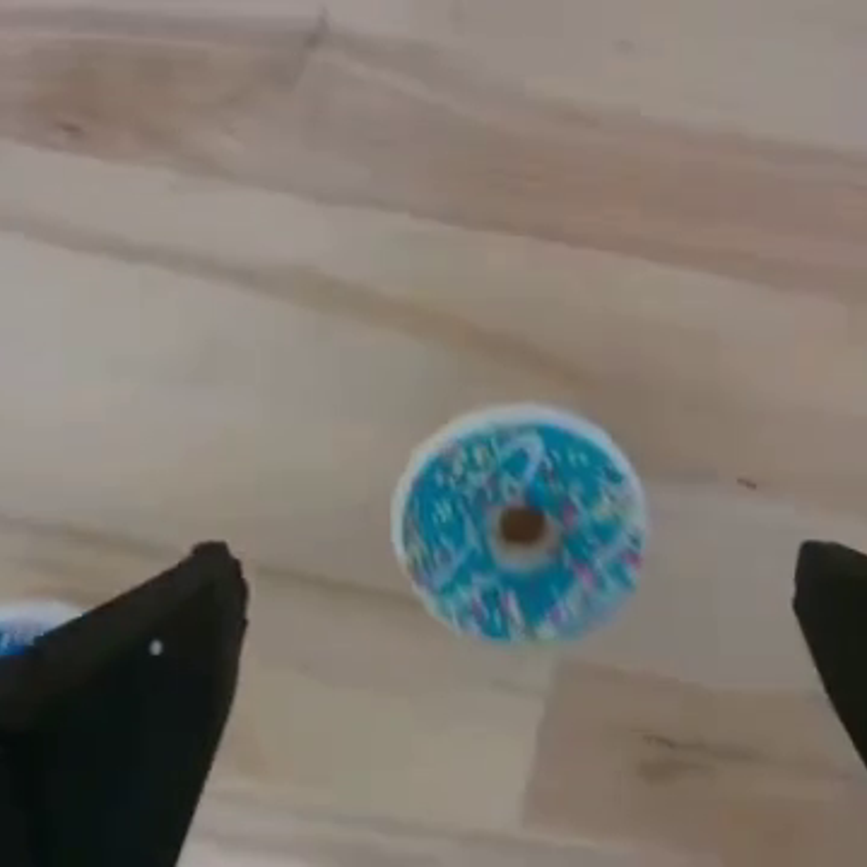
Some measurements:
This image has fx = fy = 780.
Please find the distance between the small cyan donut at <518, 531> and the gripper's fingertips.
Answer: 4 centimetres
